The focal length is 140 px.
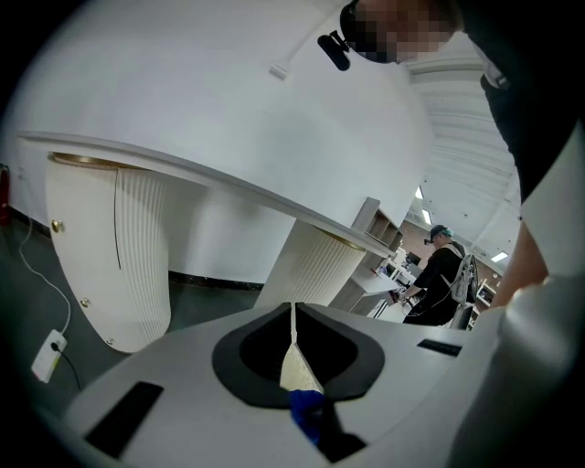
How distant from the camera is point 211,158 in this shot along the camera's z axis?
19.64 inches

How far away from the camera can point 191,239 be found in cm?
63.9

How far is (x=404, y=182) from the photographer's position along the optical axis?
3.627 ft

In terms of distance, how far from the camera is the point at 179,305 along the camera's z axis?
0.591 metres

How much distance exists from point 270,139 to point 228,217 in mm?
433

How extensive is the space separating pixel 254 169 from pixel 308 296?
0.585 m

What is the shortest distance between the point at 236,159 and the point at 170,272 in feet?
2.473

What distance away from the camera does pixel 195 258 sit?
0.691 metres

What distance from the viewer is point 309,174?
71.3 centimetres

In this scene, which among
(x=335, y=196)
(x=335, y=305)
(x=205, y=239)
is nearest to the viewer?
(x=205, y=239)

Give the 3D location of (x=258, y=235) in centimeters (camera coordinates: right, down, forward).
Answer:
(-20.0, 0.4, 79.5)

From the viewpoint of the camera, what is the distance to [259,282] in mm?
966

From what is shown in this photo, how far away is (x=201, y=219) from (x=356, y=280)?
1.077m

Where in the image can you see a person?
(441, 284)

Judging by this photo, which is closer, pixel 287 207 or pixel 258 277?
pixel 287 207

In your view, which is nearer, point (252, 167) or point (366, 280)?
point (252, 167)

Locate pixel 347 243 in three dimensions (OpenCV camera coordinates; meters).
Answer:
(0.152, 0.024, 0.362)

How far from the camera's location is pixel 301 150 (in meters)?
0.636
